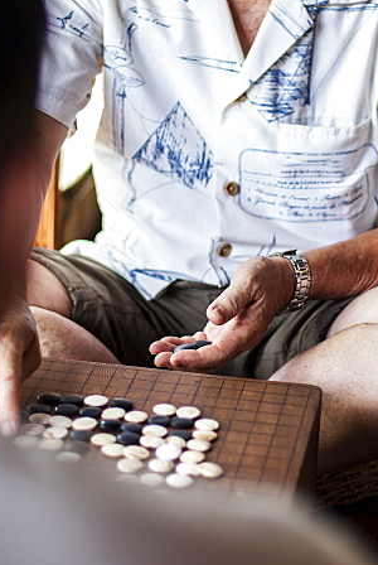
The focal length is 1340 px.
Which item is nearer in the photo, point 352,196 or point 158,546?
point 158,546

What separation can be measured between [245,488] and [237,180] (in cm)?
73

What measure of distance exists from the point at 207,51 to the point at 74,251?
419 mm

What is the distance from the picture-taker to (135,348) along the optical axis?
1.95m

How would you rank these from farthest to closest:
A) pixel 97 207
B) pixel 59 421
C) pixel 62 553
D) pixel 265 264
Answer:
pixel 97 207
pixel 265 264
pixel 59 421
pixel 62 553

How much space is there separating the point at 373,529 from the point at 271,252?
0.41 meters

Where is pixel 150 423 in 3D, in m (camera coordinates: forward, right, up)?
(1.35, -0.04, -0.14)

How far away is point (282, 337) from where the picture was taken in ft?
6.29

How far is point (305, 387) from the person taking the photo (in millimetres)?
1397

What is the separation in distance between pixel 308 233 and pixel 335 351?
19cm

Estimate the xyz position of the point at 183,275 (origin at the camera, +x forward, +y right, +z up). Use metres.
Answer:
(1.96, -0.01, 0.01)

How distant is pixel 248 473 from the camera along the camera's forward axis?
4.08 feet

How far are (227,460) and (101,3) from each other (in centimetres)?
83

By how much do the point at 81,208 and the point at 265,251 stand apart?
1.13 metres

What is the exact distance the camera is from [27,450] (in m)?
0.63

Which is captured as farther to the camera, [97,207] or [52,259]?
[97,207]

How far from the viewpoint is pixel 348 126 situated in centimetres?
185

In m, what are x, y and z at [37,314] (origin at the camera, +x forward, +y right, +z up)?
(1.82, -0.20, -0.04)

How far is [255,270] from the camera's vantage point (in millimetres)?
1659

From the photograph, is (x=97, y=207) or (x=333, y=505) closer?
(x=333, y=505)

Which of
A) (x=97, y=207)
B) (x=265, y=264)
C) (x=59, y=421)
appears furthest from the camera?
(x=97, y=207)

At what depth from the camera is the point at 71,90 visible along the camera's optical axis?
186cm

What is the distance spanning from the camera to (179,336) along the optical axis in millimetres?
1937
